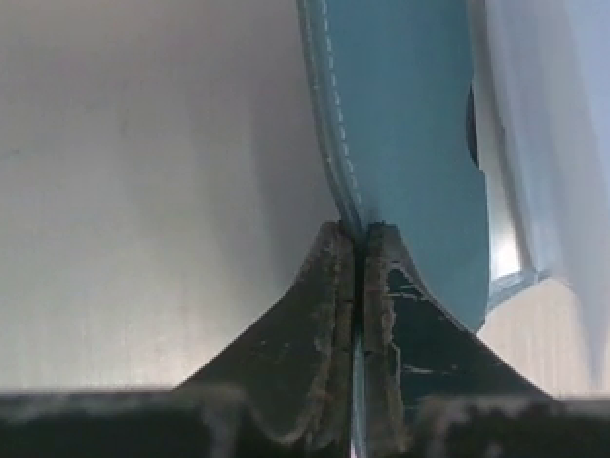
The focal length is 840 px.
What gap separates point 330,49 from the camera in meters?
0.129

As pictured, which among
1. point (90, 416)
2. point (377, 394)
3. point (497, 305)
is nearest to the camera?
point (90, 416)

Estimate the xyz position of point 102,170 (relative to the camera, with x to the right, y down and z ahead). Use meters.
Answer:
(-0.038, -0.011, 0.160)

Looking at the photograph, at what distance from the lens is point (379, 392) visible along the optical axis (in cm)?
8.1

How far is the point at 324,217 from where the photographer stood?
0.184 m

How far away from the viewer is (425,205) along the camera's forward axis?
0.161m

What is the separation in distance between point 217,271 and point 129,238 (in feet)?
0.064

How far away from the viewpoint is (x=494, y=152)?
187 mm

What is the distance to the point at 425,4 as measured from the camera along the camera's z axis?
0.156 m

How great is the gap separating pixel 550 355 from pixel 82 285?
12.6 cm

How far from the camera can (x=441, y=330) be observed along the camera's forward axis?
96mm

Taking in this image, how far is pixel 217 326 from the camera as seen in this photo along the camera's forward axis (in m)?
0.176

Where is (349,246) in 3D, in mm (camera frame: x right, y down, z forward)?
(7, 2, 133)

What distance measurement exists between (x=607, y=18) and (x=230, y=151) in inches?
4.14

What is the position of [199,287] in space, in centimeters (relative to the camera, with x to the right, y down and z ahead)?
(-2.1, 1.1, 17.3)

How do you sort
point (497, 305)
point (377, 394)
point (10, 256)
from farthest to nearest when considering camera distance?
point (497, 305) → point (10, 256) → point (377, 394)

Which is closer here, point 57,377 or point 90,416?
point 90,416

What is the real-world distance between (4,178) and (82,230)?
0.67 inches

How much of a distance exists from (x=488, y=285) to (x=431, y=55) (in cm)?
5.9

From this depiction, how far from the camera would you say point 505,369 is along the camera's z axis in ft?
0.277

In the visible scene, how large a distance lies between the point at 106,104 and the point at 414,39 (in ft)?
0.193

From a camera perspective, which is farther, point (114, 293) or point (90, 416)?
point (114, 293)

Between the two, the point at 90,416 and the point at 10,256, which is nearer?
the point at 90,416
